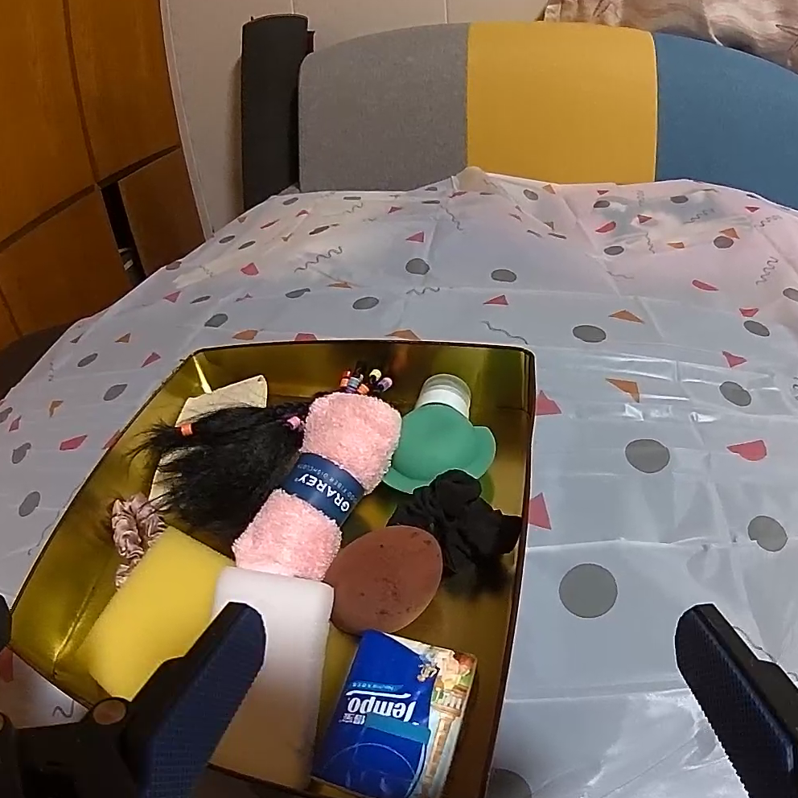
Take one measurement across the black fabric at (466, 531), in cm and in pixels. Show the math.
Real size ≈ 5.4 cm
Opposite edges: (417, 489), (499, 560)
Size in pixels = √((499 - 417)² + (560 - 489)²) = 108 px
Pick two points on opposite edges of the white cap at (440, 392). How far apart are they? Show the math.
Real size ≈ 3.3 cm
Opposite edges: (421, 389), (471, 398)
Size in pixels = √((471 - 421)² + (398 - 389)²) = 51 px
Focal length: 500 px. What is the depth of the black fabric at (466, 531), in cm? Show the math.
Distance from the camera = focal length × real size / size in pixels = 500 × 5.4 / 108 = 25.0 cm
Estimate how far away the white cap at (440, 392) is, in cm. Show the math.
Distance from the camera = focal length × real size / size in pixels = 500 × 3.3 / 51 = 32.4 cm
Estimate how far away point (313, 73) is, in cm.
79.1
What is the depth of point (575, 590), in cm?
25.2
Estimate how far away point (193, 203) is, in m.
1.19
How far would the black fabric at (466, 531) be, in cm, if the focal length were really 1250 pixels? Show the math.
Distance from the camera = focal length × real size / size in pixels = 1250 × 5.4 / 108 = 62.5 cm
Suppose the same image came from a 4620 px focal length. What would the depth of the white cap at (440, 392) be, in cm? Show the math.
Distance from the camera = focal length × real size / size in pixels = 4620 × 3.3 / 51 = 298.9 cm
